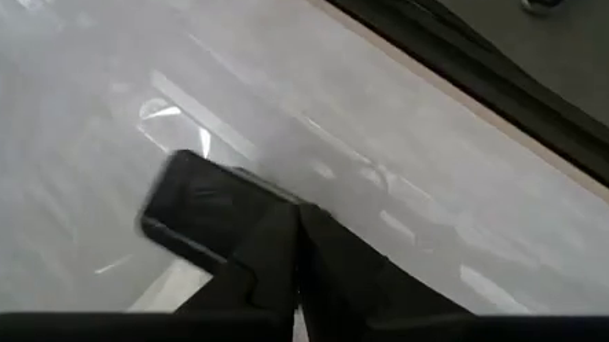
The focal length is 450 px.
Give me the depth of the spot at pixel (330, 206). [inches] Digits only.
8.5

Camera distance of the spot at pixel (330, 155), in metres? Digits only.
0.217

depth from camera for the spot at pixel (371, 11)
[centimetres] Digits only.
22.1

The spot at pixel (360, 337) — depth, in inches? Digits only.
2.5

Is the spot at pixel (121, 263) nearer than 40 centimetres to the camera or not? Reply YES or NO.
YES

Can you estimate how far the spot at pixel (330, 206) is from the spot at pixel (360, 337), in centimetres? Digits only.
15.2

